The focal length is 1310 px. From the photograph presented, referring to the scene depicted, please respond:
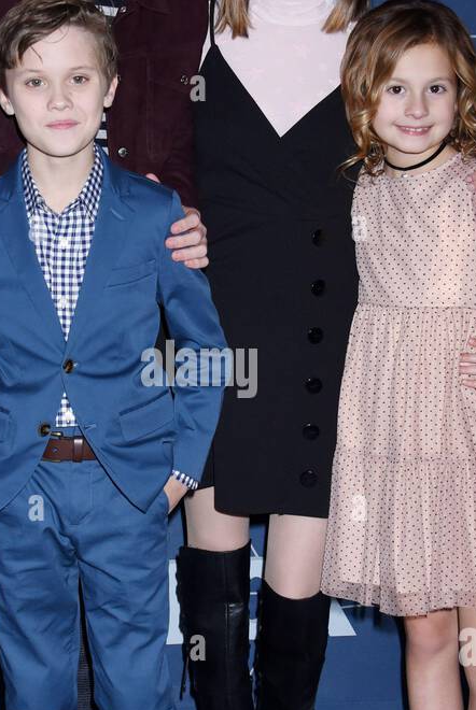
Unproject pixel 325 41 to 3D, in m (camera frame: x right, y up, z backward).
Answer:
(0.15, 0.53, -2.26)

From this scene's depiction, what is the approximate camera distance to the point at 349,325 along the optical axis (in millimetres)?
2283

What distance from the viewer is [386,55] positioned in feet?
6.84

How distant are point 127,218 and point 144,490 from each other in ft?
1.33

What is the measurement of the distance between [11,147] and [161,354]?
0.41 meters

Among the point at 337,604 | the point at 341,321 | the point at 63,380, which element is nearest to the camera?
the point at 63,380

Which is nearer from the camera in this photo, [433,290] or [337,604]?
[433,290]

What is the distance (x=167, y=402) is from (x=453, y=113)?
658 millimetres

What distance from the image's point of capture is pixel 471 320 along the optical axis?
214 centimetres

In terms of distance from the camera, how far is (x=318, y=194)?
2232 millimetres

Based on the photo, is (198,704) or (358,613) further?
(358,613)

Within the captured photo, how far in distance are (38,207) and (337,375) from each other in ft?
2.04

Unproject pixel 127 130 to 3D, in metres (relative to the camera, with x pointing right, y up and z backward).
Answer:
(-0.18, 0.37, -2.15)

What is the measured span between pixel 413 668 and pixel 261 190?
2.81 ft

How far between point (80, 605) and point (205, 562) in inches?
9.6

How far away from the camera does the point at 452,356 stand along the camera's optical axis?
2.13m

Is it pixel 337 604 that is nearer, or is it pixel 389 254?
pixel 389 254

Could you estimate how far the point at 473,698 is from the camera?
2172 mm

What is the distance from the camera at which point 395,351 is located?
2160 millimetres

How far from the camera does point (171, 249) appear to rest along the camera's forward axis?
6.54 feet

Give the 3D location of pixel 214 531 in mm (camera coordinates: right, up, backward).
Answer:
(-42, -322, -2366)

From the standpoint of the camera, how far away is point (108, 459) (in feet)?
6.29

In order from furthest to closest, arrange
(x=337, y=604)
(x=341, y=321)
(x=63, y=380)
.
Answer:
1. (x=337, y=604)
2. (x=341, y=321)
3. (x=63, y=380)
